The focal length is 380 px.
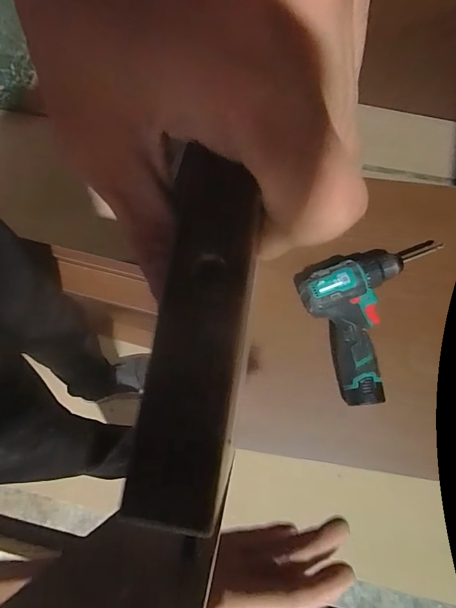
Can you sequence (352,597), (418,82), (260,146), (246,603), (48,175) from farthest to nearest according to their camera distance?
(48,175), (418,82), (352,597), (246,603), (260,146)

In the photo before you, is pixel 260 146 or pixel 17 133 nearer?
pixel 260 146

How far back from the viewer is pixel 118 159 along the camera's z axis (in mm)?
103

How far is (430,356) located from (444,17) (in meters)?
0.97

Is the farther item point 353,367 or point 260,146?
point 353,367

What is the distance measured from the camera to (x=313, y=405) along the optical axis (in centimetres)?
55.1

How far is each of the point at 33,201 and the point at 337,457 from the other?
133.7 cm

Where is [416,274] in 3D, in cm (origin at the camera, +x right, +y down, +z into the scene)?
(29.9, -4.7, 61.2)

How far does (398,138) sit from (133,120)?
1.47m

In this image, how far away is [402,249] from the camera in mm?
626

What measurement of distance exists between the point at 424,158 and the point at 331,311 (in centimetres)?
103.3

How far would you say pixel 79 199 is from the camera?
1.40m

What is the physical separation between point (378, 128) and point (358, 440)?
1.19 m

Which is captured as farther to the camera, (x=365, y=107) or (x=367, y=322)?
(x=365, y=107)

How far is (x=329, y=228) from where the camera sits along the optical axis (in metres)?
0.09

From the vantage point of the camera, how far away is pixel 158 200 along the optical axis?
0.11 m

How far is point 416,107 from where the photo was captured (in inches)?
52.28

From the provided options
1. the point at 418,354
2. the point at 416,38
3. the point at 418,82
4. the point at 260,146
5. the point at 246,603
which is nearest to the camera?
the point at 260,146

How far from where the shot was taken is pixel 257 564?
0.26m

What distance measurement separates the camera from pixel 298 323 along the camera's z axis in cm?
59.3

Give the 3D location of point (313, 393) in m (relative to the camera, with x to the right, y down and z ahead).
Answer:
(0.125, 0.131, 0.557)

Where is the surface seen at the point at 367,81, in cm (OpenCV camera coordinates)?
(46.0, -73.5, 128.1)

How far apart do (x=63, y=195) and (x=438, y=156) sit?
1314 millimetres
